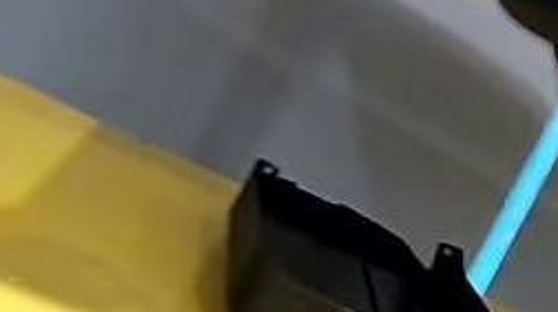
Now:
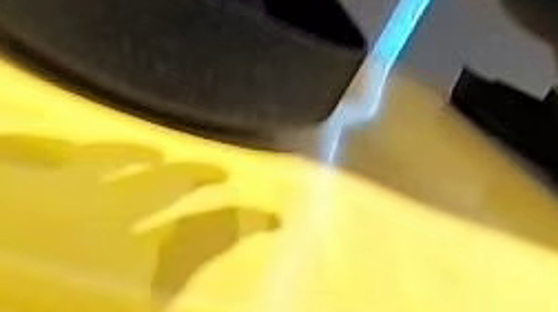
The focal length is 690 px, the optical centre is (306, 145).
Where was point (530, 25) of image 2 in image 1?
on the gripper
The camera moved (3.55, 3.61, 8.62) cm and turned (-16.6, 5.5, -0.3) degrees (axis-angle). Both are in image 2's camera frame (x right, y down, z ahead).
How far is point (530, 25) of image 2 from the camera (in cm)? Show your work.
Same point in image 1: it moves with the camera, so can't triangulate
Depth by eye ≈ 6.3 cm
